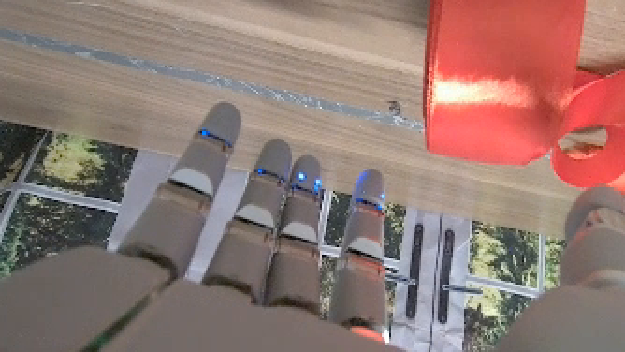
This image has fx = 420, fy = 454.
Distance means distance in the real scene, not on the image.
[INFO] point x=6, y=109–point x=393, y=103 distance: 19.5 inches
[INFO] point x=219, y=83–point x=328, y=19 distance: 5.5 inches
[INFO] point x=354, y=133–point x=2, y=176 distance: 20.2 inches
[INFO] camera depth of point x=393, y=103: 12.7 inches
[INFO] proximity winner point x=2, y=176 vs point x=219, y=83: Point x=219, y=83
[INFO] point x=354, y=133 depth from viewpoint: 15.5 inches
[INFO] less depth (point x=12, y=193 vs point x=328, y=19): Point x=328, y=19
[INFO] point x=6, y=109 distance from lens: 22.2 inches
